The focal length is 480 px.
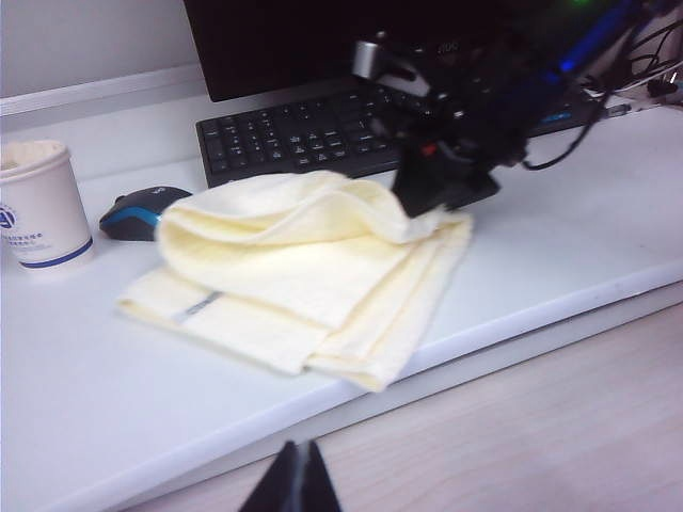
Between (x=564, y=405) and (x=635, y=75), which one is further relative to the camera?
(x=635, y=75)

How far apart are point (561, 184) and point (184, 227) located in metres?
0.323

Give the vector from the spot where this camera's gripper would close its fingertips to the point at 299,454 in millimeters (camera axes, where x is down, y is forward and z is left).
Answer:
(1, 1, 1)

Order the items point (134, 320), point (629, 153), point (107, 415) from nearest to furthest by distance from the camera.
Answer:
point (107, 415)
point (134, 320)
point (629, 153)

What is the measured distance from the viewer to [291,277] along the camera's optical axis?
1.047 feet

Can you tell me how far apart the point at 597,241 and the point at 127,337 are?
0.330 metres

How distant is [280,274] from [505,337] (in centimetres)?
14.9

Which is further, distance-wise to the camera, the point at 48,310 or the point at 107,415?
the point at 48,310

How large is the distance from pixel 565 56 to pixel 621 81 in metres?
0.520

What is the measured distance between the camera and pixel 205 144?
20.58 inches

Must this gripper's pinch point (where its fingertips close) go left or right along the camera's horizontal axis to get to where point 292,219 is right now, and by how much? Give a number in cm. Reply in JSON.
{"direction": "left", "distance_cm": 3.0}

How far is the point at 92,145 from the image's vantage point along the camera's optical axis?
570 millimetres

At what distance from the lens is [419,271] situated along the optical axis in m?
0.322

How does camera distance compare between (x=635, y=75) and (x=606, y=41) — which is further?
(x=635, y=75)

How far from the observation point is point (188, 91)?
0.575m

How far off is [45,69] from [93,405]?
438 mm

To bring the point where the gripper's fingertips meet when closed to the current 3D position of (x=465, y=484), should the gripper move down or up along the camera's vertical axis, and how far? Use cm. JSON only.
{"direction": "down", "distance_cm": 8.4}

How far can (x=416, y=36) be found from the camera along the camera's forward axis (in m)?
0.547

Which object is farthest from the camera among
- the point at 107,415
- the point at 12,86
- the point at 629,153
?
the point at 12,86

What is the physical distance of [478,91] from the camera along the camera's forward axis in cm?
29.9

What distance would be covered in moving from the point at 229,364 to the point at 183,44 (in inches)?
17.05

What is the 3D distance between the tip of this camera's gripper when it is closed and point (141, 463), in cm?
17.3

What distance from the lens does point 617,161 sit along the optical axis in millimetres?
462

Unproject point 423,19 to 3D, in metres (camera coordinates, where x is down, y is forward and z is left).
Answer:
(-0.263, 0.539, -0.080)

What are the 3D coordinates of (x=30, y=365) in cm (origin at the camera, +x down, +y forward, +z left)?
(6.6, 29.9, 19.7)

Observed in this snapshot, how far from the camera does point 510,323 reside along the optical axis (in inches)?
11.64

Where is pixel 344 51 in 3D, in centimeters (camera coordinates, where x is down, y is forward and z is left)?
(-22.6, 53.3, 0.7)
